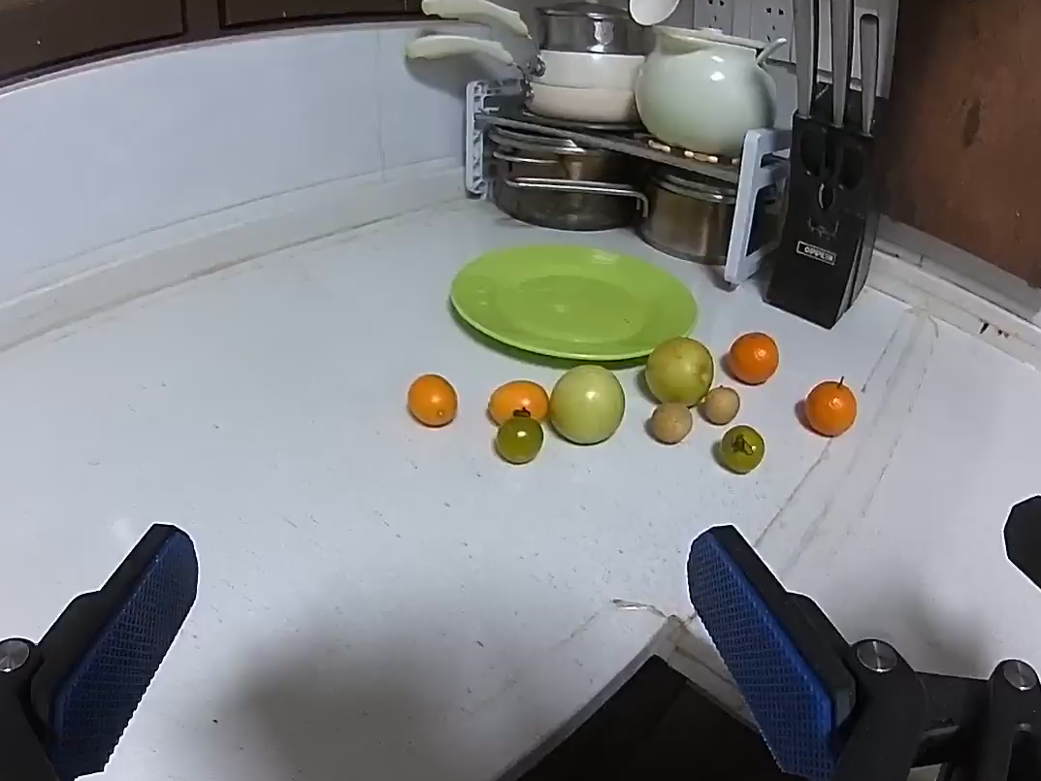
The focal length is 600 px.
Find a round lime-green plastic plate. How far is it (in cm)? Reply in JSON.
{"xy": [575, 303], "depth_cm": 53.6}
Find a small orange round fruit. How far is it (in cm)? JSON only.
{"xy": [430, 399], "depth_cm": 38.6}
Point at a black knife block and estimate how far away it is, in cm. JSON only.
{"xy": [829, 215], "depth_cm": 46.9}
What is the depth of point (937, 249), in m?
0.52
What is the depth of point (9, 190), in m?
0.45
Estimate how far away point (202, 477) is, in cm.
35.4
